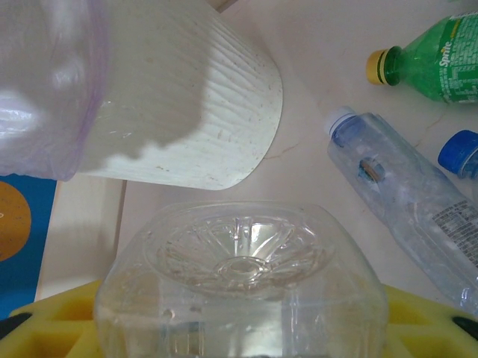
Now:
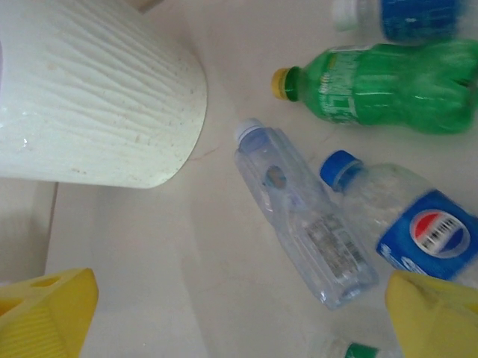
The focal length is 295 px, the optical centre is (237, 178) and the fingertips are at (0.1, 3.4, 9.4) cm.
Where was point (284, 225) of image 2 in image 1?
[401, 216]
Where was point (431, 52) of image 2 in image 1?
out of view
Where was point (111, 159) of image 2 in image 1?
[193, 156]
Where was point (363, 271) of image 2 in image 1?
out of view
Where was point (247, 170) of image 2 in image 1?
[347, 159]
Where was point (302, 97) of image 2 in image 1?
[405, 78]
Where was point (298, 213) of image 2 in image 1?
[419, 202]
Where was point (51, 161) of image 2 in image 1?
[140, 157]
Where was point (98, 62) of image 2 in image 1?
[189, 56]
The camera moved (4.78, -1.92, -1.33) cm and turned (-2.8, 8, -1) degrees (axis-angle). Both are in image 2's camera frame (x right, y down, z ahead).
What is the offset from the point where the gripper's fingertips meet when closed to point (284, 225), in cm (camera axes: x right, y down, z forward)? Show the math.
In image 1: (401, 216)
Lens distortion: small
With the camera's turn undone = (401, 216) rotated by (2.8, -8, 1) degrees = (349, 202)
Parallax in x = 349 - 284 = 65 px
Pixels from centre = 349 - 237 = 112 px
Depth = (focal length · move right - pixels from centre · move ahead) / parallax = (295 · 4.78 - 112 · (-1.33)) / 65 = (1410.1 - (-148.96)) / 65 = 1559.06 / 65 = 24.0 cm
Right of the camera = (x - centre x) · depth / focal length = (284 - 237) · 24.0 / 295 = 3.8 cm
Down from the camera = (y - centre y) · depth / focal length = (225 - 178) · 24.0 / 295 = 3.8 cm
From the fingertips = (right, down, depth) - fingertips = (3.8, 3.8, 24.0) - (0.1, 3.4, 9.4) = (3.7, 0.4, 14.6) cm
Between the fingers? no
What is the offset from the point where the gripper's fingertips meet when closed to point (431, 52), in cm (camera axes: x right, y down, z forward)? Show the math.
In image 1: out of view, so can't triangulate
Estimated depth ≈ 17.8 cm
Right of the camera ≈ 11.9 cm
Down from the camera ≈ -7.8 cm
From the fingertips = (right, down, depth) - fingertips = (11.9, -7.8, 17.8) - (0.1, 3.4, 9.4) = (11.8, -11.2, 8.4) cm
Between the fingers? no
